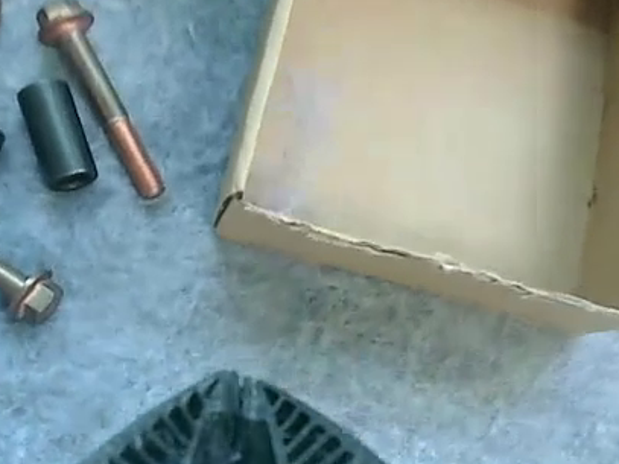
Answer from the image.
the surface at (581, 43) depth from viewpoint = 30.0 centimeters
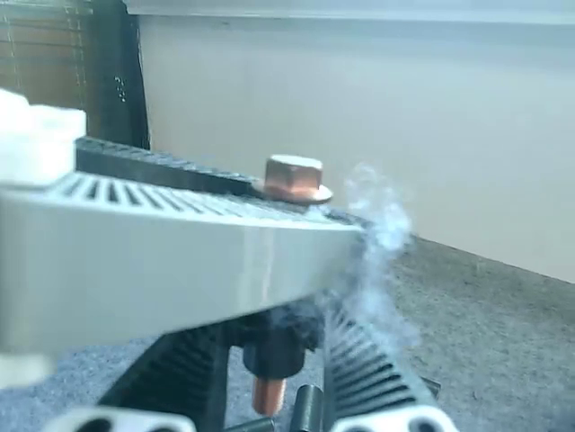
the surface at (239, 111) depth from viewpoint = 62.2 centimeters
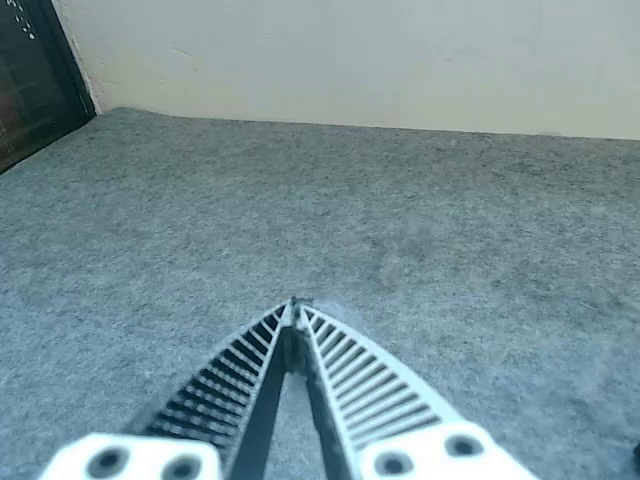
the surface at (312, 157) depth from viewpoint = 43.3 centimeters
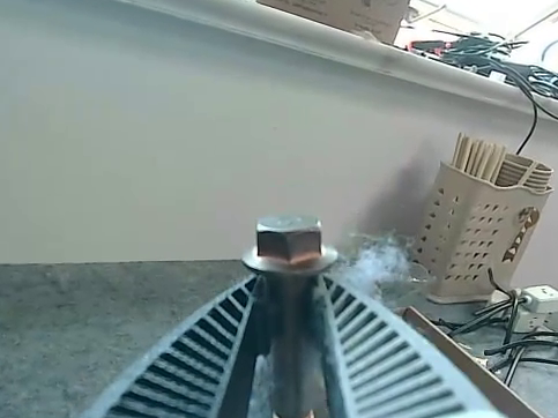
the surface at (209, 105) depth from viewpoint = 50.2 centimeters
